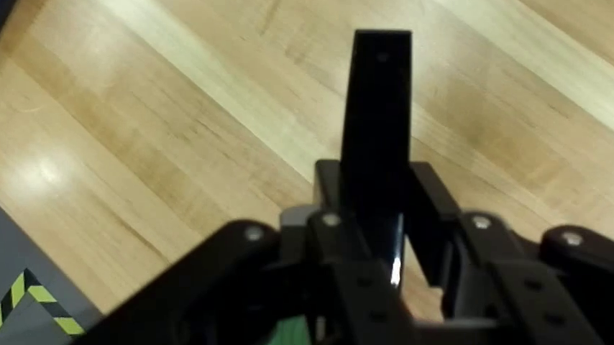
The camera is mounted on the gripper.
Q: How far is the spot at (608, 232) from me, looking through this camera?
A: 0.303 m
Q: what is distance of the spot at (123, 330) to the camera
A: 0.088 m
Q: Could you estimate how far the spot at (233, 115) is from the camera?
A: 0.356 m
